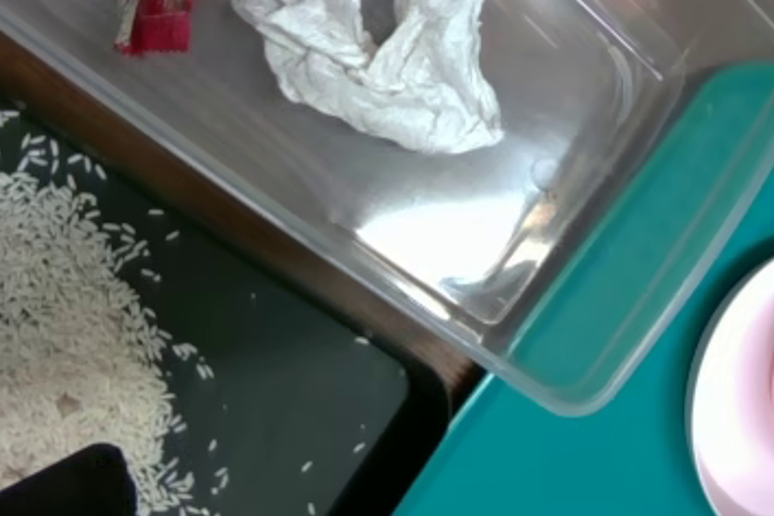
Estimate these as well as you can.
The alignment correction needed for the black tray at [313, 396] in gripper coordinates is 2.9 inches to the left and 5.5 inches down.
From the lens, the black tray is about 13.0 inches away.
